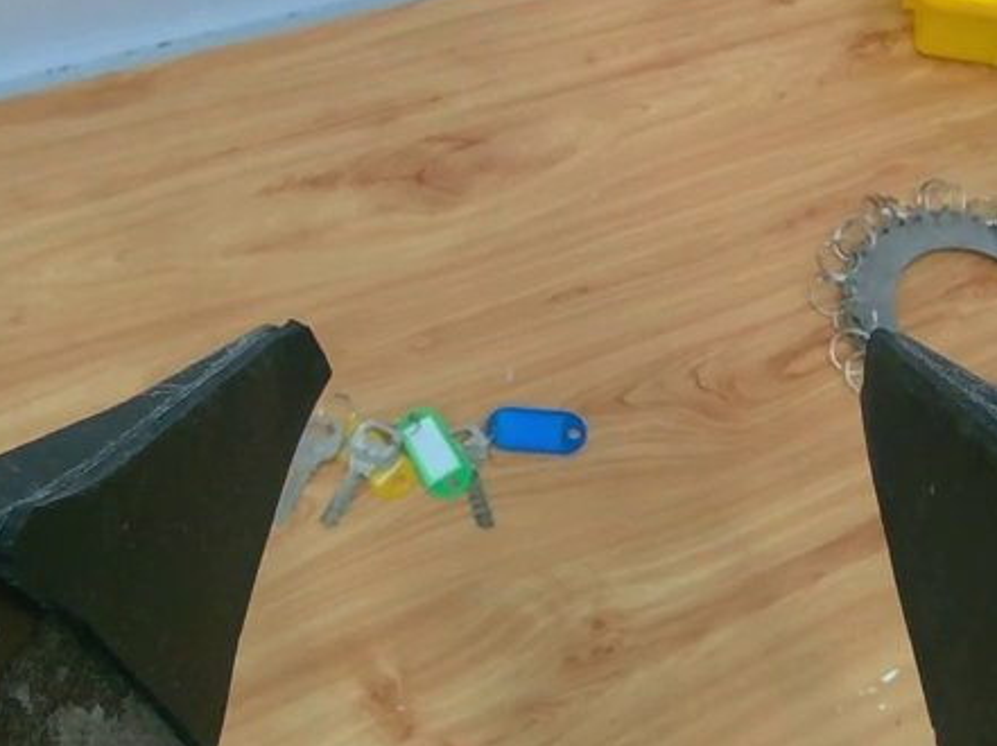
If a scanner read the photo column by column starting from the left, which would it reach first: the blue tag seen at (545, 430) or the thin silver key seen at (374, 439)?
The thin silver key.

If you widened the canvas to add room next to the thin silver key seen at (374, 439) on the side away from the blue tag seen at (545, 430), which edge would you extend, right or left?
Left.

